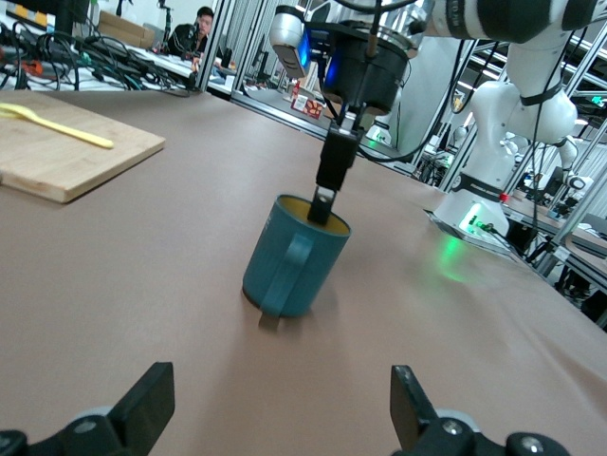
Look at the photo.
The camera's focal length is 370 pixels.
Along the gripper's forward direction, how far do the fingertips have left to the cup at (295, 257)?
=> 6 inches
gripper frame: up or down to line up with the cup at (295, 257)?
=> up
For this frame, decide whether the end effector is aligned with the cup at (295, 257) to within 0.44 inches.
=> no
